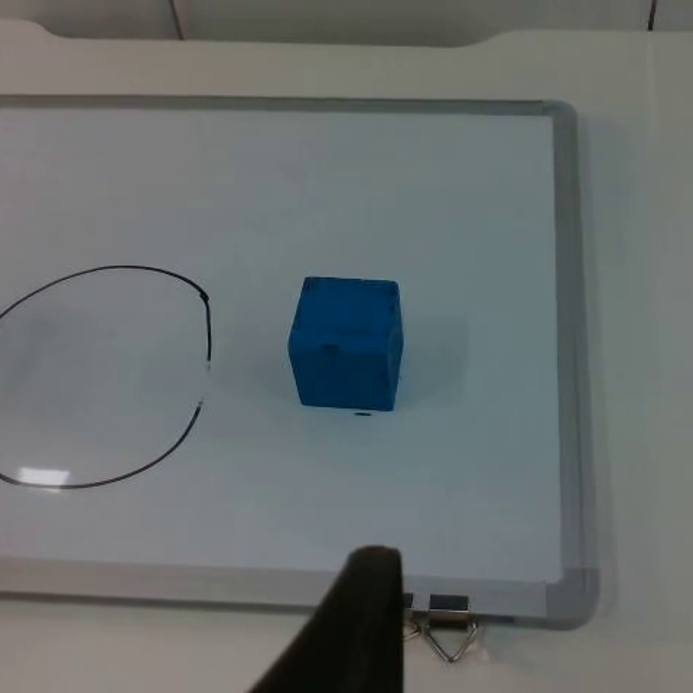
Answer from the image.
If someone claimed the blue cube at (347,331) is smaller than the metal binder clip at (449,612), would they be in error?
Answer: Yes
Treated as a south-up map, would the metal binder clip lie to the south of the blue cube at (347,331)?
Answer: No
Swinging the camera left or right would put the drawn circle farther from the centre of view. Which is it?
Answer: Right
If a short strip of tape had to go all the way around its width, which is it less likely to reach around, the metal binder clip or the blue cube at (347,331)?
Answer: The blue cube
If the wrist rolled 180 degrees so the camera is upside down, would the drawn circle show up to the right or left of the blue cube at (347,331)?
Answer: Right
